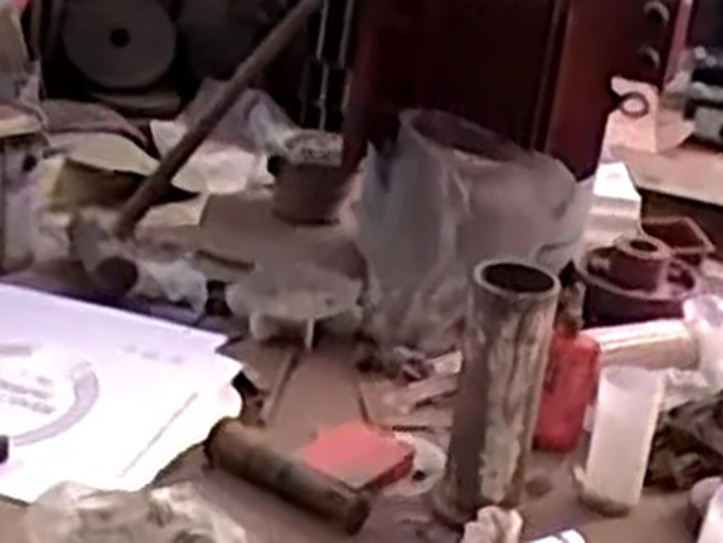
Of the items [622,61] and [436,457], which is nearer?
[436,457]

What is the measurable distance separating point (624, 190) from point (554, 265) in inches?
24.39

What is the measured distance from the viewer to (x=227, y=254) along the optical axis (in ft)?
8.131

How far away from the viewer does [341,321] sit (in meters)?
2.121

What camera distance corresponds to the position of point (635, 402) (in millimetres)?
1535

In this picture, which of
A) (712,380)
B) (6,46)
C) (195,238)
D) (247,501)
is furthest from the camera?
(6,46)

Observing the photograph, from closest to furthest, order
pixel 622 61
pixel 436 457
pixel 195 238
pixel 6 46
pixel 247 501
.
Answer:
pixel 247 501 → pixel 436 457 → pixel 622 61 → pixel 195 238 → pixel 6 46

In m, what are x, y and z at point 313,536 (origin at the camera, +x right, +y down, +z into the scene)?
(-0.053, 0.297, 1.502)

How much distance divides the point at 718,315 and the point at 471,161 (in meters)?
0.437

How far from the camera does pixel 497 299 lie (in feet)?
4.959

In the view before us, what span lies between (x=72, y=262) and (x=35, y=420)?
54.4cm

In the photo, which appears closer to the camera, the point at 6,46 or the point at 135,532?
the point at 135,532

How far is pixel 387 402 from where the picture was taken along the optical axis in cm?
183.0

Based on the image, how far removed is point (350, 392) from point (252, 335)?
1.035ft

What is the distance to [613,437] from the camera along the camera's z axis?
1541 millimetres

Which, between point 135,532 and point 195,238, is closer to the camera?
point 135,532

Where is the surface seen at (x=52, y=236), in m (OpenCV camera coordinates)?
(-0.557, -0.063, 2.435)

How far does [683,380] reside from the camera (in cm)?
187.7

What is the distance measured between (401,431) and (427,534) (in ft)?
0.809

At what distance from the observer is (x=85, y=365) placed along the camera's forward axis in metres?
1.822

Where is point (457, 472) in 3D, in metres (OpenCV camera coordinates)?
(0.108, 0.226, 1.498)

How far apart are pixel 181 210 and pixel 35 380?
0.783 meters

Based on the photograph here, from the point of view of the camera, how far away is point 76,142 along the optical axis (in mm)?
2669
